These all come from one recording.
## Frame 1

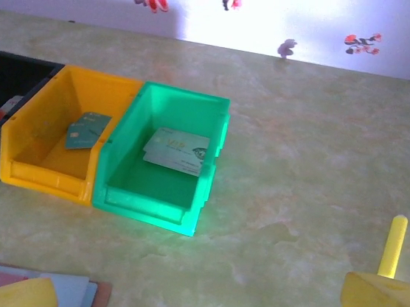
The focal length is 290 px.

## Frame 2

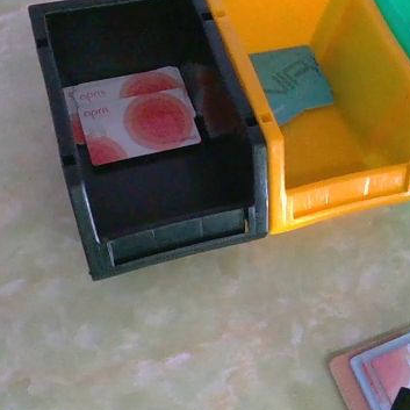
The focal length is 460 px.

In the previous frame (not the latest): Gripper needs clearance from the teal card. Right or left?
right
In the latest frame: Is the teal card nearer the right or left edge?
right
